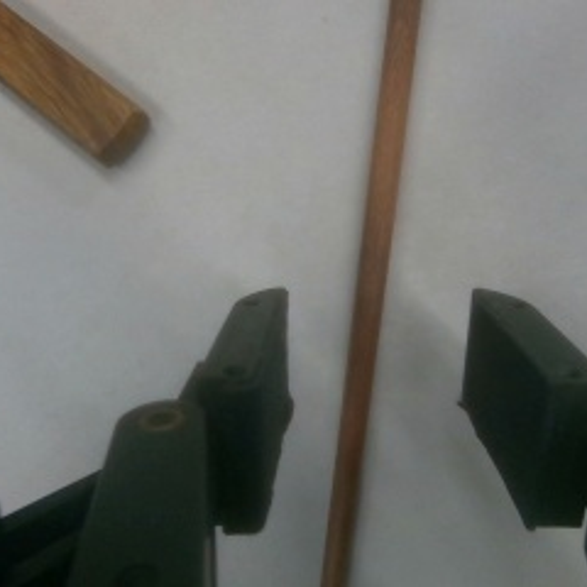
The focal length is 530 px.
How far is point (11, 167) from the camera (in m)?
0.132
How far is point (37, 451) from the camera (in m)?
0.130
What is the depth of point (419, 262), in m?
0.128
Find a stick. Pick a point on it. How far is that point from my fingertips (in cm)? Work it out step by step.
Where the fingertips would meet: at (371, 324), depth ≈ 11.2 cm
Stick: at (84, 103), depth ≈ 12.1 cm
Forward = object depth - fingertip depth = 12.1 - 11.2 = 0.9 cm
Right of the fingertips ≈ -6.5 cm
Down from the fingertips ≈ -5.0 cm
Straight-line distance = sqrt(forward^2 + right^2 + down^2) = sqrt(0.9^2 + (-6.5)^2 + (-5.0)^2) = 8.2 cm
